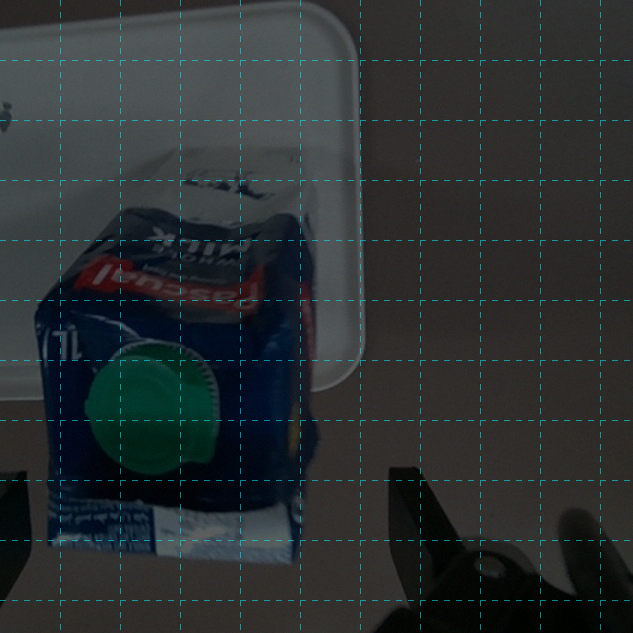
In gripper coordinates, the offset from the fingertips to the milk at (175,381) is 0.7 cm left, 3.1 cm up and 1.2 cm back.
